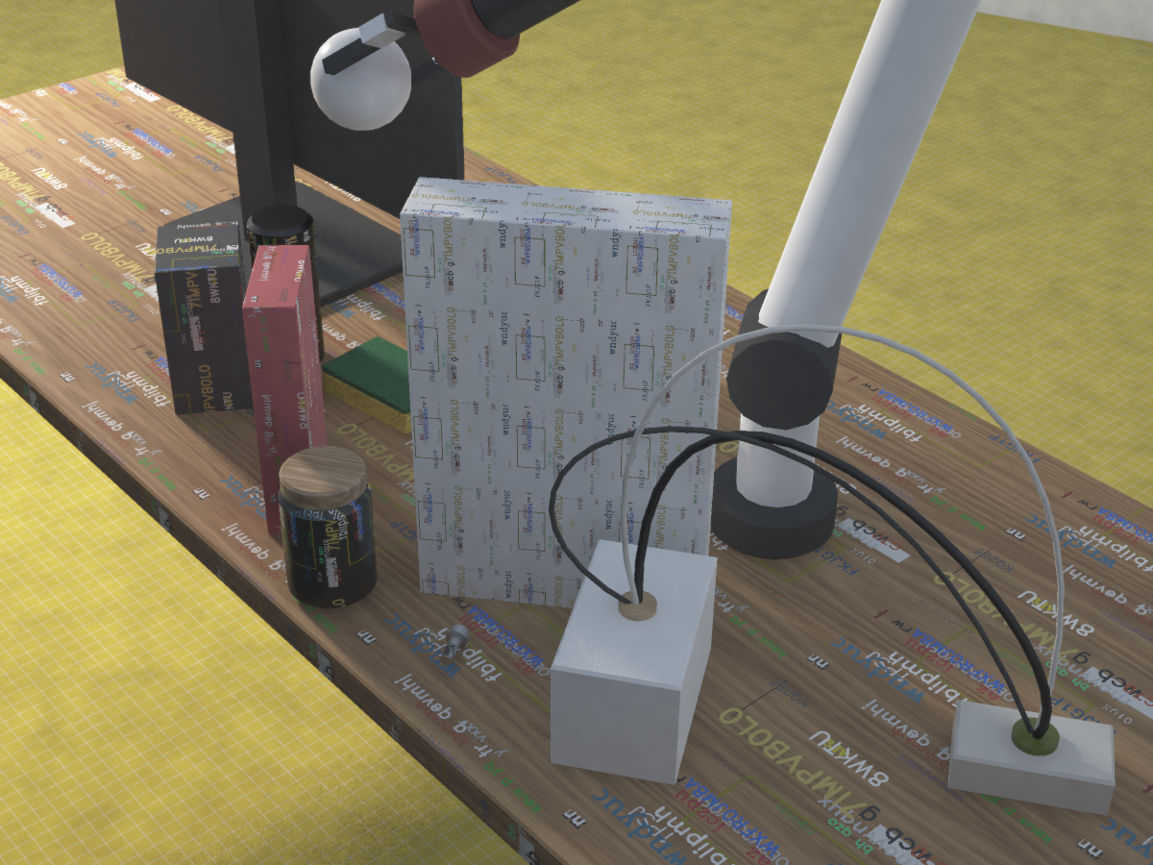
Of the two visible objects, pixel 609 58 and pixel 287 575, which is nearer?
pixel 287 575

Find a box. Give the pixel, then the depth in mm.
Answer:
(204, 315), 1327 mm

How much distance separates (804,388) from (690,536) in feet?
0.417

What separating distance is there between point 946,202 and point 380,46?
7.774ft

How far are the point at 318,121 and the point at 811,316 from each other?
554 millimetres

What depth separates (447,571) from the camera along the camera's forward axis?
3.857 feet

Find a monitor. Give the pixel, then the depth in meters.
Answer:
[283, 122], 1.507 meters

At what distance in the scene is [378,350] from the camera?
141.0 centimetres

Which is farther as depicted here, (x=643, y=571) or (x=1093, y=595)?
(x=1093, y=595)

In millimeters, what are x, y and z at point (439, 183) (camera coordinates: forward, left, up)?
(1059, 85, 155)

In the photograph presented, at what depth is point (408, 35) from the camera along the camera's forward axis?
134.0 centimetres

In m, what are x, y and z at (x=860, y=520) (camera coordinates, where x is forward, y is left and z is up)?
(1.265, -0.211, -0.065)

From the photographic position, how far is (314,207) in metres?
1.660

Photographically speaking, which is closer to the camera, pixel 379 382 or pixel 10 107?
pixel 379 382

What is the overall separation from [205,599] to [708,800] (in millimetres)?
1374

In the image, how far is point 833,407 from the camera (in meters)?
1.391

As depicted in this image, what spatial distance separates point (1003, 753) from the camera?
1026 millimetres

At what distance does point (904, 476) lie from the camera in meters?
1.312

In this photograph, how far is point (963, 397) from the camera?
2.708 metres
